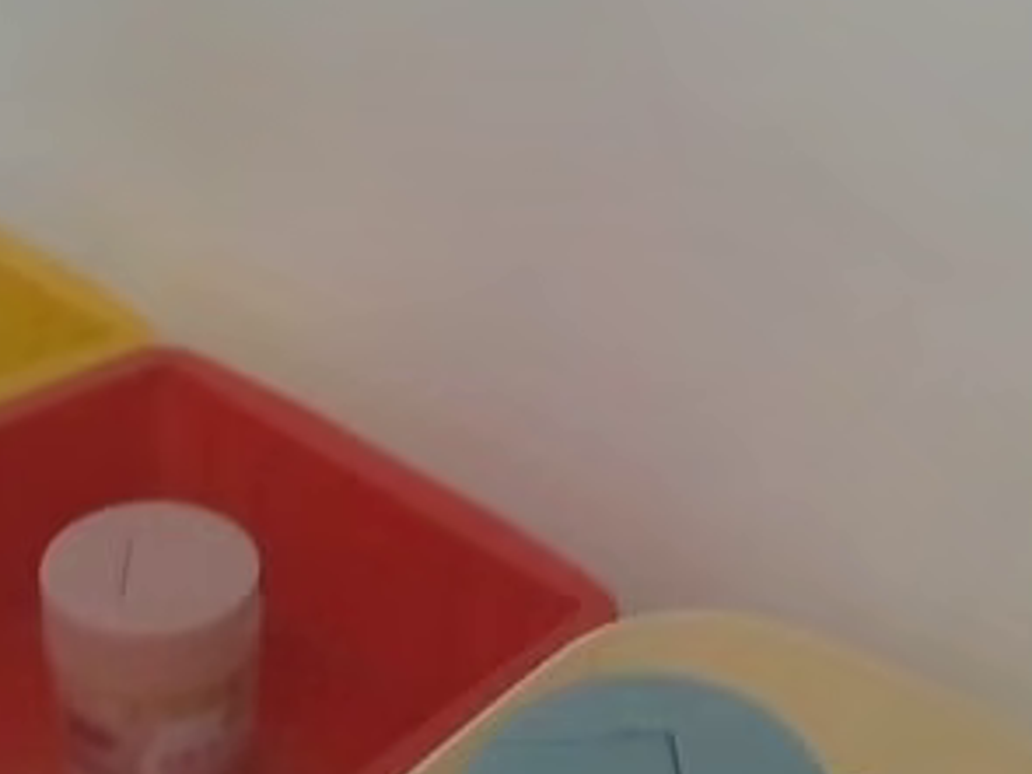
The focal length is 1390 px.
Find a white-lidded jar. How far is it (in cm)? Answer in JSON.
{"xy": [148, 583], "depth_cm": 31.8}
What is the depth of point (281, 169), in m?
0.484
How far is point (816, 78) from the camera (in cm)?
36.5
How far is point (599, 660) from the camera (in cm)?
35.0
